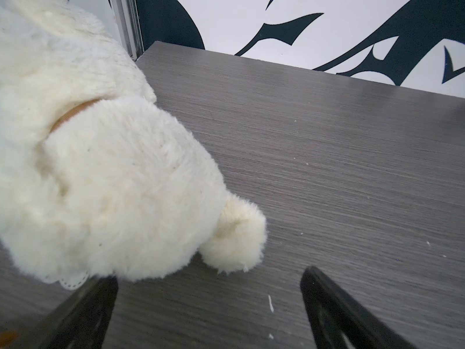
[request] left/right + up/down from the gripper's centerline to the white plush toy
Give it in cm. Answer in a sentence.
[reply] Aligning the claw with the white plush toy in the gripper's frame takes 5.1cm left and 4.7cm up.
[request] How far forward of the tool tip is the white plush toy, along the tool axis in cm? Answer in a sentence.
[reply] Depth-wise, along the approach, the white plush toy lies in front of the fingers by 1.0cm.
